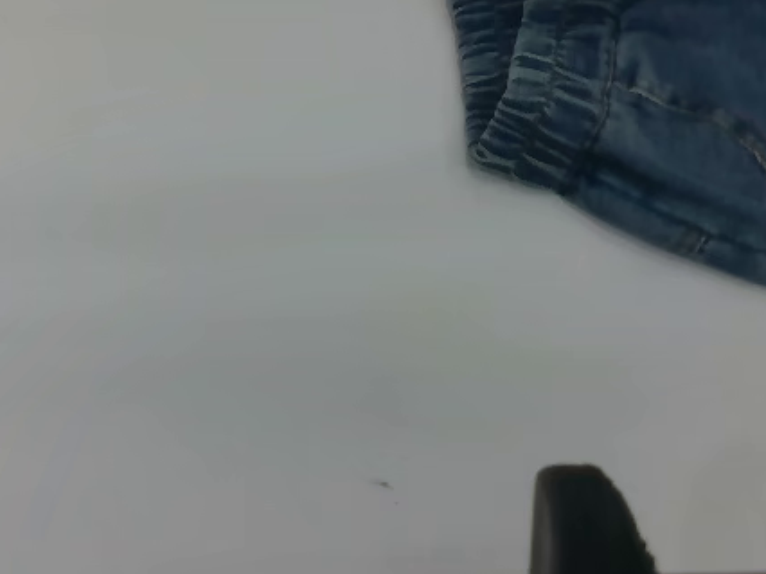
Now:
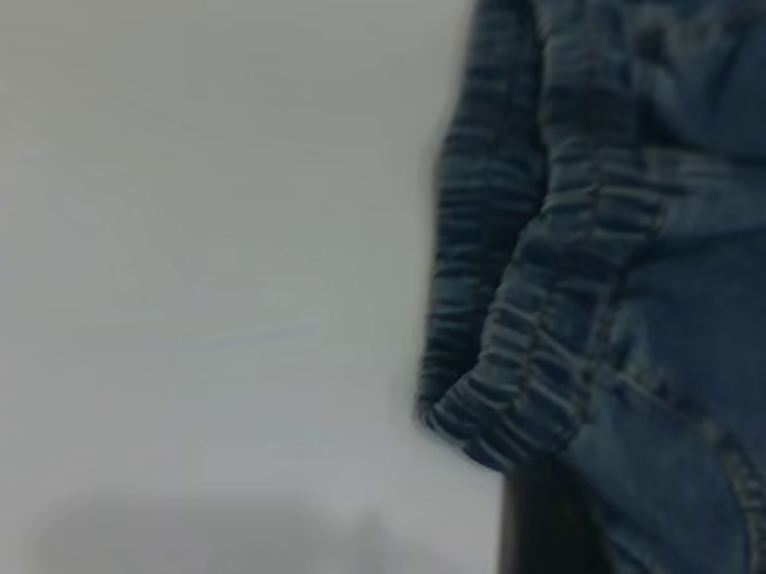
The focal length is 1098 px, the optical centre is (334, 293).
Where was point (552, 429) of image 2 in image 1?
[583, 125]
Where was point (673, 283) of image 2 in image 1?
[659, 11]
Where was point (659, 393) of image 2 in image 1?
[671, 102]
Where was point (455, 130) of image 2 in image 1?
out of view
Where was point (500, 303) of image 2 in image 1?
[519, 53]
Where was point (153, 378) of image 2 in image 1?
[252, 185]
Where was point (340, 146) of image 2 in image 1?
[369, 3]
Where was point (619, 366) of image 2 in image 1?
[631, 84]
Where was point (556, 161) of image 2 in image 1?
out of view
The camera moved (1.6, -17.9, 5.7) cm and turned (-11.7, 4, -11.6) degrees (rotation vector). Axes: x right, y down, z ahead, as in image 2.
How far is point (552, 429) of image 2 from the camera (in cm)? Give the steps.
Same point in image 1: (583, 125)
Lens distortion: small
With the camera's turn undone = (583, 125) rotated by (11.7, -4, 11.6) degrees = (567, -60)
Parallax in y = -60 - 429 = -489 px
Pixels from centre = -60 - 293 = -353 px
Depth = (focal length · move down - pixels from centre · move ahead) / parallax = (1098 · (-17.9) - (-353) · 5.7) / (-489) = (-19654.2 - (-2012.1)) / (-489) = -17642.1 / (-489) = 36.1 cm
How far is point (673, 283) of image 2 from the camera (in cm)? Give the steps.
Same point in image 1: (659, 11)
Lens distortion: small
With the camera's turn undone = (659, 11) rotated by (11.7, -4, 11.6) degrees = (673, -165)
Parallax in y = -165 - 283 = -448 px
Pixels from centre = -165 - 293 = -458 px
Depth = (focal length · move down - pixels from centre · move ahead) / parallax = (1098 · (-17.9) - (-458) · 5.7) / (-448) = (-19654.2 - (-2610.6)) / (-448) = -17043.6 / (-448) = 38.0 cm
